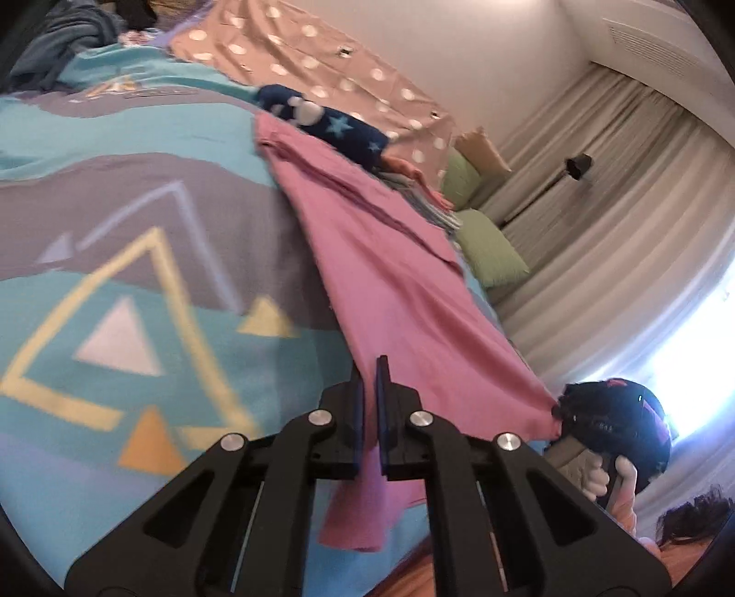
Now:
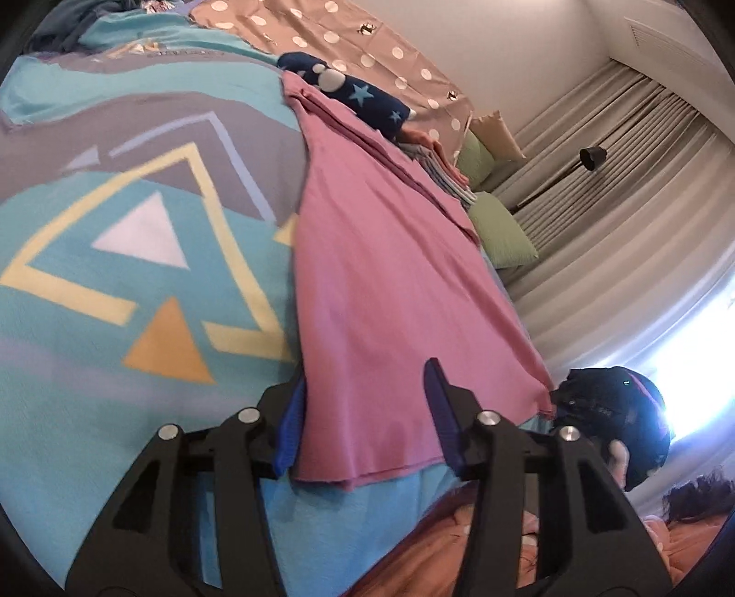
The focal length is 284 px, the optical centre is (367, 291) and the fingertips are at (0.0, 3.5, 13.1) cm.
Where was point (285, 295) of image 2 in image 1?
[254, 389]
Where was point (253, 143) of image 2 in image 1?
[220, 215]
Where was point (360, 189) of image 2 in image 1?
[333, 248]
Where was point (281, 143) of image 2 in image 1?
[250, 207]
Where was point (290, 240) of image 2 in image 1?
[259, 328]
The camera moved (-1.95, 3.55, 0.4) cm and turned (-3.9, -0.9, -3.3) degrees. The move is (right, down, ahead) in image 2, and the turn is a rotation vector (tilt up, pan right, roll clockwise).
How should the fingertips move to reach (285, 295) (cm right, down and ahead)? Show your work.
In image 1: (254, 389)
Lens distortion: too large to triangulate
Depth: about 12.9 cm
Right of the camera: about -3.9 cm
Down from the camera: about 0.2 cm
Offset = (right, down, depth) - fingertips = (-3.9, 0.2, 12.9) - (0.0, 3.5, 13.1) = (-3.9, -3.3, -0.2) cm
Is that point where the fingertips would close? no
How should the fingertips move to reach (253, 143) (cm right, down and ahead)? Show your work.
In image 1: (220, 215)
Lens distortion: too large to triangulate
Depth: about 18.2 cm
Right of the camera: about -8.7 cm
Down from the camera: about -11.3 cm
Offset = (right, down, depth) - fingertips = (-8.7, -11.3, 18.2) - (0.0, 3.5, 13.1) = (-8.7, -14.8, 5.1) cm
Is that point where the fingertips would close? no
